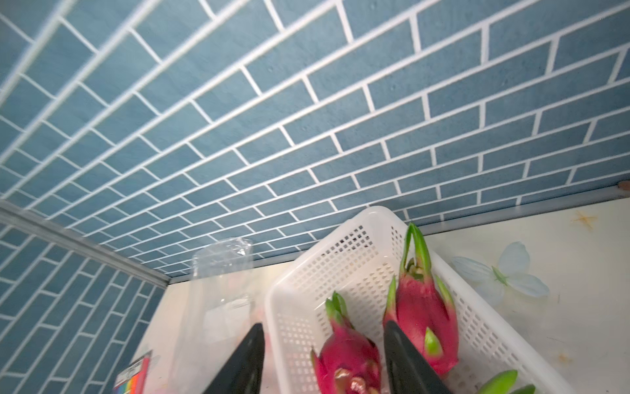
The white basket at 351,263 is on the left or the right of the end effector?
right

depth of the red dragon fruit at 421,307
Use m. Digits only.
0.28

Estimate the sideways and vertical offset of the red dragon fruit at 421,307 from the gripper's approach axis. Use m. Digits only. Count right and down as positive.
0.13, 0.14

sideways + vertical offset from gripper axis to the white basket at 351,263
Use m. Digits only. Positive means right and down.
0.06, 0.19

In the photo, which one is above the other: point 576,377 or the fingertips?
the fingertips

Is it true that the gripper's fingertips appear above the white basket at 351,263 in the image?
no

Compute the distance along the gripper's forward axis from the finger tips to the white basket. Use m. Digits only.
0.27

